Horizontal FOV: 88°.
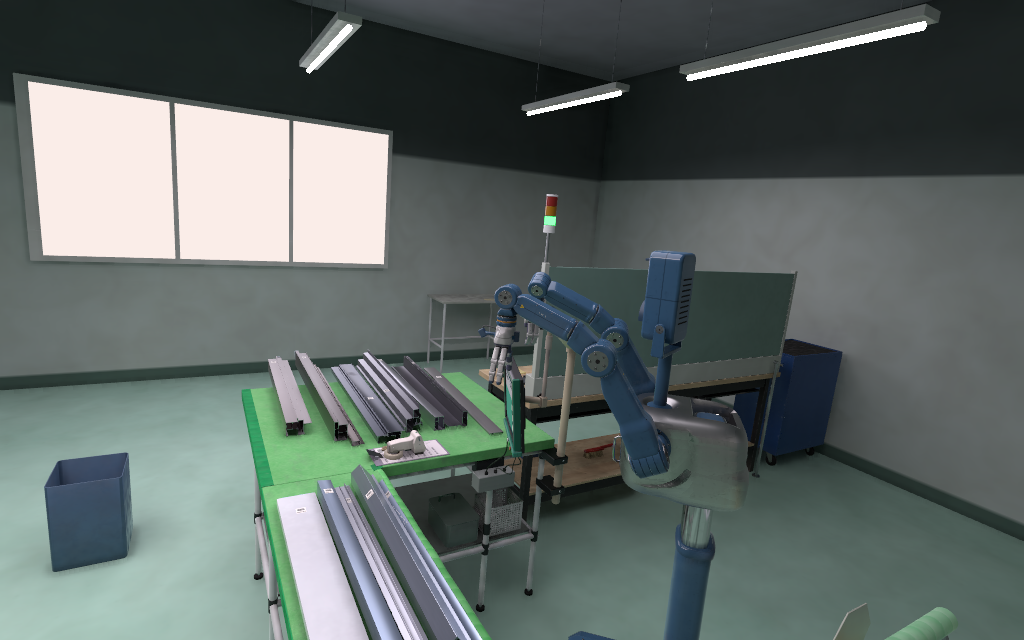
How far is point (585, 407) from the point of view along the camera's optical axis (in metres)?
3.310

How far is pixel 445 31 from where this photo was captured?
5.645m

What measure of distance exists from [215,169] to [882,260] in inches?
233.62

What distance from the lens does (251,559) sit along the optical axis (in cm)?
280.4

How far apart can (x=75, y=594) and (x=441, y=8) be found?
5069 mm

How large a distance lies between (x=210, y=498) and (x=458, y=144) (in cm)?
448.4

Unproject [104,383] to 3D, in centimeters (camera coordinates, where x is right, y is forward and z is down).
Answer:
(-383.6, 503.7, 59.8)

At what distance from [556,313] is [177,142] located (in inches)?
192.63

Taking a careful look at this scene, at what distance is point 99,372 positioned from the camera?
5004mm

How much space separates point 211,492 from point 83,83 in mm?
3674

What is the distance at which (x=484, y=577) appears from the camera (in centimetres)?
254.7

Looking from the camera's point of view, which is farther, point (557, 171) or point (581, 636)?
point (557, 171)

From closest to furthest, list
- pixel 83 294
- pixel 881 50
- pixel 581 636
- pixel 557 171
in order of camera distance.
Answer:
pixel 581 636 < pixel 881 50 < pixel 83 294 < pixel 557 171

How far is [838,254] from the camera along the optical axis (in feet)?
15.212

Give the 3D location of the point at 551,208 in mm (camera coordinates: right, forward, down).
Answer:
(208, 2813, -586)

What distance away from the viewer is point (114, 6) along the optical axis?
4.514 metres

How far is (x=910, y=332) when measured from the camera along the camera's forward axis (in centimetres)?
417.9

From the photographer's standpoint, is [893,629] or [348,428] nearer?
[348,428]

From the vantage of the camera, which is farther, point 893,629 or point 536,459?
point 536,459

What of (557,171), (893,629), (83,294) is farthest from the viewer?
(557,171)

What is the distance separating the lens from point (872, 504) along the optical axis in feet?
13.001

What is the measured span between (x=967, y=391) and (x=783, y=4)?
327.2 centimetres

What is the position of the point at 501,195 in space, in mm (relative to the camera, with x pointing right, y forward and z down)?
(-131, 6664, -1550)
